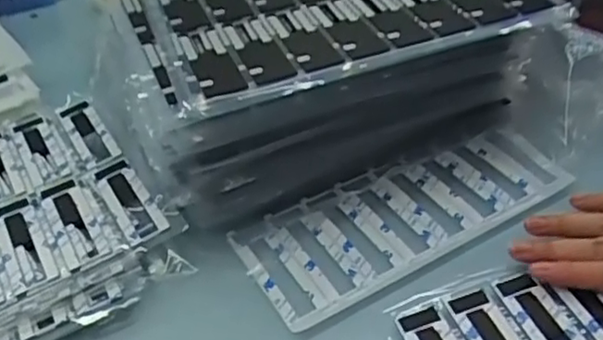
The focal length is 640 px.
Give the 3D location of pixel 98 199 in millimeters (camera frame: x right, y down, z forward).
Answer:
(-140, 20, 447)

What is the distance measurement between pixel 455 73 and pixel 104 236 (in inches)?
10.29

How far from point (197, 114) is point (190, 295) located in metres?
0.114

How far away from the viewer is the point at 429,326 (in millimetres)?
370

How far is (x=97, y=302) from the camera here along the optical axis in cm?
39.1

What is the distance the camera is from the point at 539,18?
1.443 ft

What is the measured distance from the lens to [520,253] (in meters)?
0.395

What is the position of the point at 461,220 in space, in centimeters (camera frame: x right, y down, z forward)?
(10.8, 3.4, 43.1)

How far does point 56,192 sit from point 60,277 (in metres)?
0.081

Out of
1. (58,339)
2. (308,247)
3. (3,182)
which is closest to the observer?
(58,339)

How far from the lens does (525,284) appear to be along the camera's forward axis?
0.388 metres

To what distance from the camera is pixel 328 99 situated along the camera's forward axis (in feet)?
1.395

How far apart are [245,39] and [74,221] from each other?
17.0 cm

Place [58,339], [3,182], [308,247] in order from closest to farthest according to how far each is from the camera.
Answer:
[58,339] → [308,247] → [3,182]

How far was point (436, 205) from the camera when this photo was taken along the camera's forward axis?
0.442 meters

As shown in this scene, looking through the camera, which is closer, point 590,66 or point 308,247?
point 308,247

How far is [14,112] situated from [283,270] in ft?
0.940

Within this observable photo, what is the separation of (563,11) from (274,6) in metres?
0.207

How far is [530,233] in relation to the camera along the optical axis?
1.342 feet

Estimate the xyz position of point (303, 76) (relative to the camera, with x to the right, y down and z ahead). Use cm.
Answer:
(0.2, -6.0, 40.7)

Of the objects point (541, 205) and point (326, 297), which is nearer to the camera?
point (326, 297)

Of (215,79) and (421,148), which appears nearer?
(215,79)

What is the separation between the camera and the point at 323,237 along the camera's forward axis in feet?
1.405
